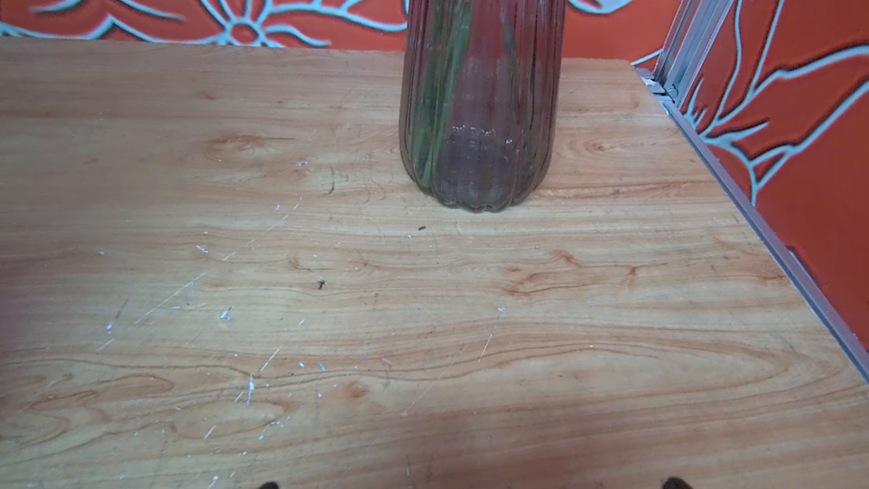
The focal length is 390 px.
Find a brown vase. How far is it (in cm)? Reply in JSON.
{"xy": [487, 1], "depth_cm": 18.1}
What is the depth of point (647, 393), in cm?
18.9
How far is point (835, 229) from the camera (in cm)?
29.4
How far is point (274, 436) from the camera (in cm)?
16.3
